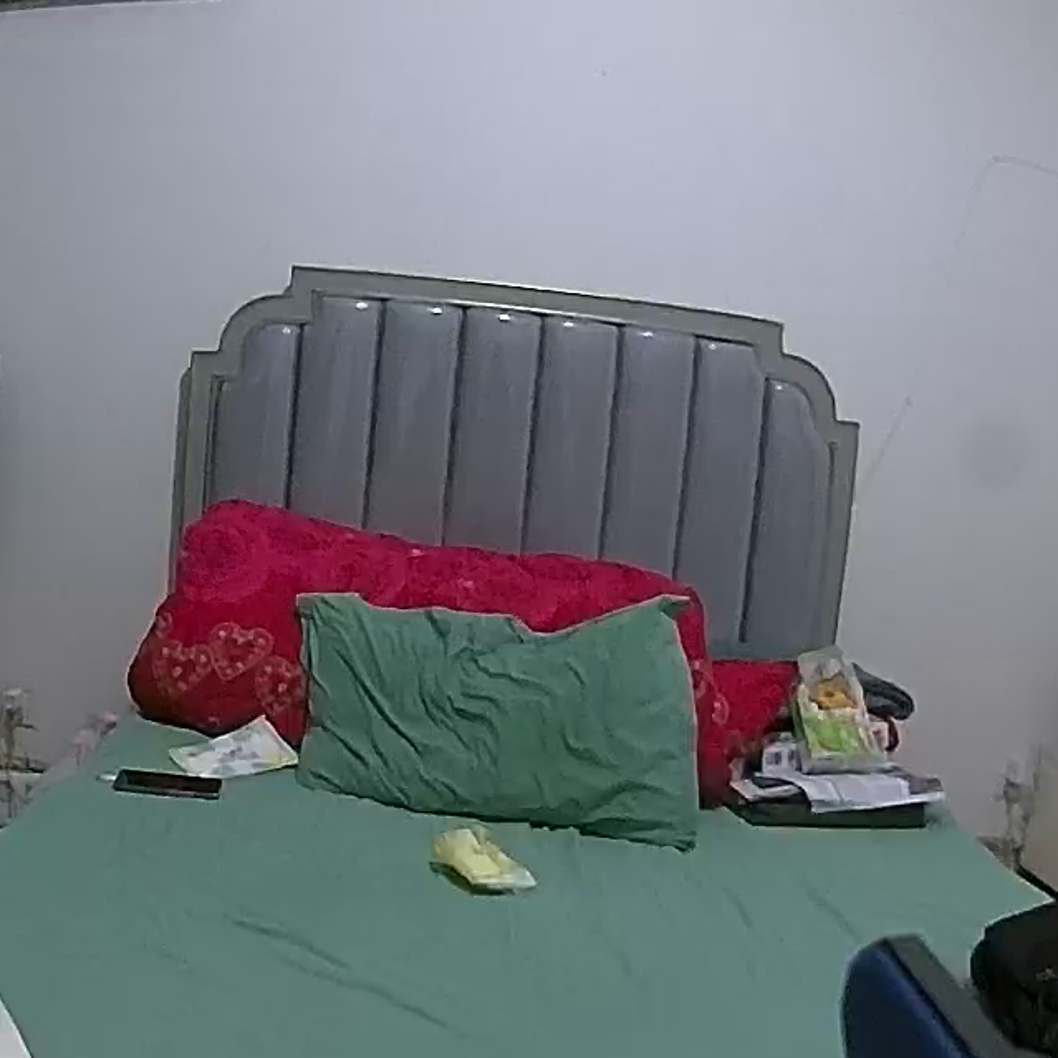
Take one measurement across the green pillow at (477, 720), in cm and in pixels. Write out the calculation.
Actual span: about 64.0 cm
Opposite edges: (310, 719), (695, 722)
Span in the image = sqrt((695 - 310)^2 + (722 - 719)^2) = 385 px
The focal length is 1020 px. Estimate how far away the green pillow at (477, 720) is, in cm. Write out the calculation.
Depth = focal length * actual span / span in the image = 1020 * 64.0 / 385 = 169.6 cm
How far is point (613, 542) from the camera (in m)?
2.237
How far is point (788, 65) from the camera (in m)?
2.093
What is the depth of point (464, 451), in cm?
221.1
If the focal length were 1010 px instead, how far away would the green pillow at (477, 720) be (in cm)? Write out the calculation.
Depth = focal length * actual span / span in the image = 1010 * 64.0 / 385 = 167.9 cm
